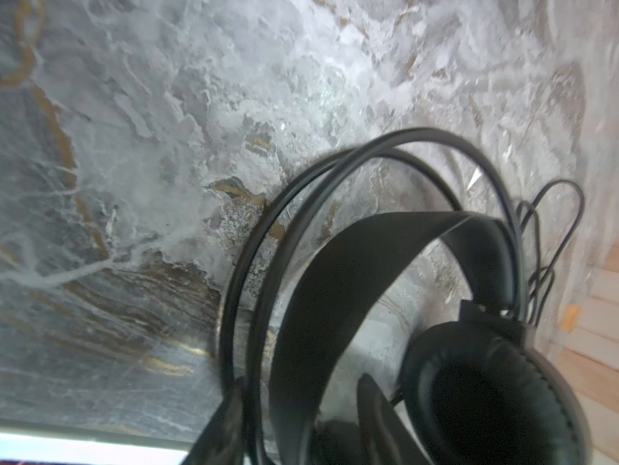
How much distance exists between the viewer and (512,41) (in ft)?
0.63

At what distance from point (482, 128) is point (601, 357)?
0.63 metres

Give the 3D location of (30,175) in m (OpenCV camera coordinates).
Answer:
(-0.081, -0.015, 0.073)

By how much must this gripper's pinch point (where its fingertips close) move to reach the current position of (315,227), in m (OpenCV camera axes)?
(0.006, -0.055, 0.039)

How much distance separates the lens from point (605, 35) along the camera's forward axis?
0.28 m

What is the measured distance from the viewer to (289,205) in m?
0.12

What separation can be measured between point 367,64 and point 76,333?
0.520ft

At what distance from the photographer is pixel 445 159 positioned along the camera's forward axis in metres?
0.18

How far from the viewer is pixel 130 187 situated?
87 millimetres

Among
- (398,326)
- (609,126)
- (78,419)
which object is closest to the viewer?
(78,419)

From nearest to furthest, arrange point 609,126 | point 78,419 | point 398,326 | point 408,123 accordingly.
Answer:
point 78,419
point 408,123
point 398,326
point 609,126

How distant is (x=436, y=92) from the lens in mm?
160

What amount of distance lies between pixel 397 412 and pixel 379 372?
5.4cm

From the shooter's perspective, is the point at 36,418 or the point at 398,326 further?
the point at 398,326

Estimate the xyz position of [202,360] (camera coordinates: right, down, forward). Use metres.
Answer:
(-0.048, 0.053, 0.114)

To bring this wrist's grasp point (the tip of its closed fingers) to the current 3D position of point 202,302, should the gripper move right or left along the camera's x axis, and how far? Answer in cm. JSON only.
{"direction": "left", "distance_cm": 4.2}

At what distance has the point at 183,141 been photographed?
93 mm

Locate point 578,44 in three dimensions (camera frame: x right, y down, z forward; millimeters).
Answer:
(246, -161, 250)

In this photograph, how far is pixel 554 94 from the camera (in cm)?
24.7

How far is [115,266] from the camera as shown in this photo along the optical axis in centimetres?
8.9

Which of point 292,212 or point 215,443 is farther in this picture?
point 292,212

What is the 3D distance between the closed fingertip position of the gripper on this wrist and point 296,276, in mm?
50

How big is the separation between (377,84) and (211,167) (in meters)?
0.09

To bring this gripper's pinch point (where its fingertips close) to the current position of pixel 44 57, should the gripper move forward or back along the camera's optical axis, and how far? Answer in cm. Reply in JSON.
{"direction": "back", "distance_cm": 2.2}

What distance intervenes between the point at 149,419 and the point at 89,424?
20 mm

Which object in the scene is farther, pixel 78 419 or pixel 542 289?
pixel 542 289

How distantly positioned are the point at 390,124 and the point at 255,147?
80 mm
